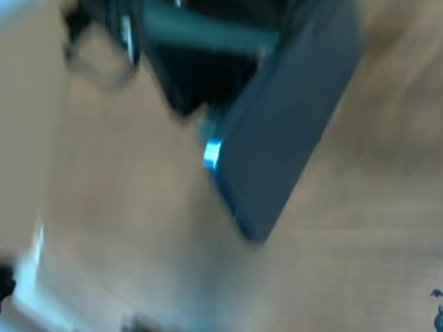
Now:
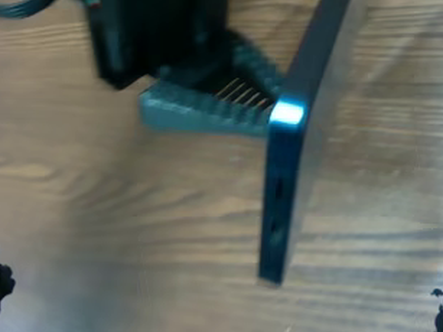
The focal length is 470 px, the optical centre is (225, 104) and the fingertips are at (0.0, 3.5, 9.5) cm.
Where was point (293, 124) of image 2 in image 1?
[213, 163]
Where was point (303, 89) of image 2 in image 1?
[223, 135]
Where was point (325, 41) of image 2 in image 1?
[249, 97]
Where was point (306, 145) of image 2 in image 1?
[238, 173]
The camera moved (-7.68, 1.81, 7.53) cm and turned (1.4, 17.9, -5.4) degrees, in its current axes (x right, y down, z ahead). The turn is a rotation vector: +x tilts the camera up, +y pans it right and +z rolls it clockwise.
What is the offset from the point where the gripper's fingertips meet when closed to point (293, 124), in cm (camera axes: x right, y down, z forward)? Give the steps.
Same point in image 1: (213, 163)
Lens distortion: small
With the camera's turn undone = (213, 163) rotated by (-1.4, -17.9, 5.4) degrees = (53, 170)
Parallax in x = 53 - 293 = -240 px
Pixels from centre = 53 - 225 = -172 px
Depth = (focal length × move right - pixels from centre × move ahead) / parallax = (470 × (-7.68) - (-172) × 7.53) / (-240) = (-3609.6 - (-1295.16)) / (-240) = -2314.44 / (-240) = 9.6 cm
Right of the camera = (x - centre x) × depth / focal length = (293 - 225) × 9.6 / 470 = 1.4 cm
Down from the camera = (y - centre y) × depth / focal length = (124 - 104) × 9.6 / 470 = 0.4 cm
Offset = (right, down, depth) - fingertips = (1.4, 0.4, 9.6) - (0.0, 3.5, 9.5) = (1.4, -3.1, 0.1) cm
Between the fingers? no
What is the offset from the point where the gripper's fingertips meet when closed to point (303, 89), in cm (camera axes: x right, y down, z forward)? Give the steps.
Same point in image 1: (223, 135)
Lens distortion: small
With the camera's turn undone = (223, 135) rotated by (-1.4, -17.9, 5.4) degrees = (67, 141)
Parallax in x = 67 - 303 = -236 px
Pixels from centre = 67 - 225 = -158 px
Depth = (focal length × move right - pixels from centre × move ahead) / parallax = (470 × (-7.68) - (-158) × 7.53) / (-236) = (-3609.6 - (-1189.74)) / (-236) = -2419.86 / (-236) = 10.3 cm
Right of the camera = (x - centre x) × depth / focal length = (303 - 225) × 10.3 / 470 = 1.7 cm
Down from the camera = (y - centre y) × depth / focal length = (89 - 104) × 10.3 / 470 = -0.3 cm
Offset = (right, down, depth) - fingertips = (1.7, -0.3, 10.3) - (0.0, 3.5, 9.5) = (1.7, -3.8, 0.8) cm
Between the fingers? no
